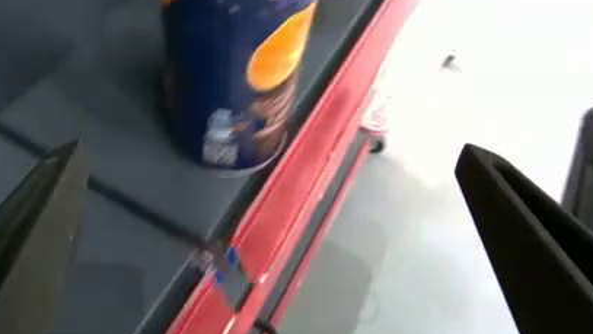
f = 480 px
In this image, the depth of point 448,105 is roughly sixty-six inches.
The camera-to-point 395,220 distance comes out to fifty-five inches.
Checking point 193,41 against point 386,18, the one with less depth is point 193,41.
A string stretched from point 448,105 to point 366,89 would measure fifty-five inches.
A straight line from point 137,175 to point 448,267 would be forty-eight inches long.
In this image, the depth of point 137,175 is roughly ten inches.
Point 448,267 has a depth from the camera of fifty-three inches.
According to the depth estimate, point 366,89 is fourteen inches from the camera.
